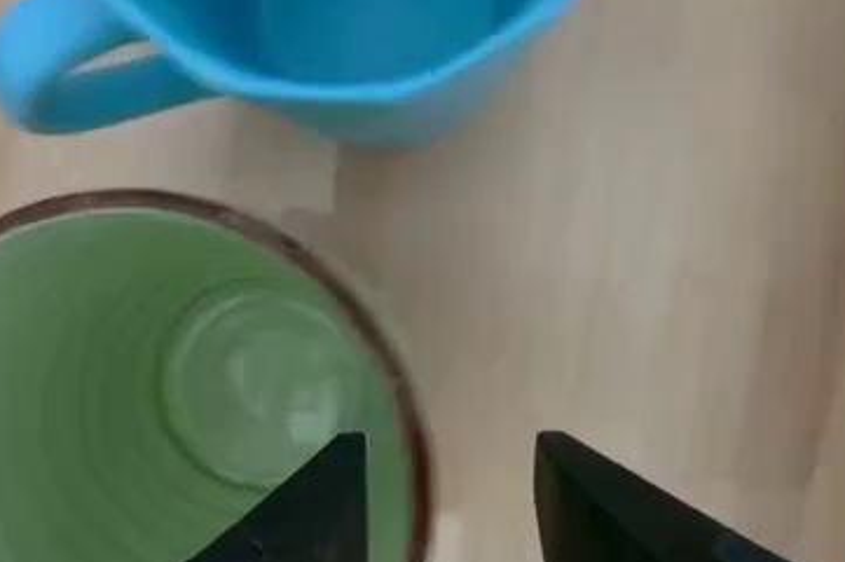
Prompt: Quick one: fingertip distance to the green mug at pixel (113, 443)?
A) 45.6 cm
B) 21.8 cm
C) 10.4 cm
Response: C

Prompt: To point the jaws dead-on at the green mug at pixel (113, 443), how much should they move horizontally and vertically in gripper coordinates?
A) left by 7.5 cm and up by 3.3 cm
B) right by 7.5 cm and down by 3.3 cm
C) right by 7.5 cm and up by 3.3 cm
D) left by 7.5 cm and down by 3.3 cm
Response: D

